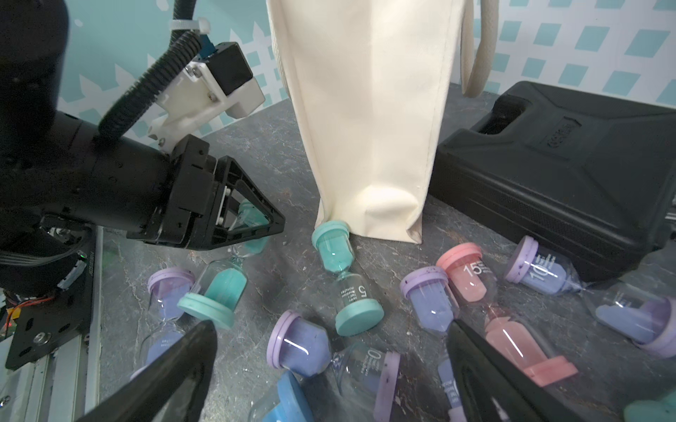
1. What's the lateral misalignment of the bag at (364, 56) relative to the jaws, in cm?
2.2 centimetres right
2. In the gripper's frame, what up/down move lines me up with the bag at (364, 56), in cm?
10.1 centimetres up
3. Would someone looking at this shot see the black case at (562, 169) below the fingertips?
no
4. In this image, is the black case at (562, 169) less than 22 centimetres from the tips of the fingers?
no
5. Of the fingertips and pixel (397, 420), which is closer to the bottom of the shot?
pixel (397, 420)
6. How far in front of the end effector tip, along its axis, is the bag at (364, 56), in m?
about 0.141 metres
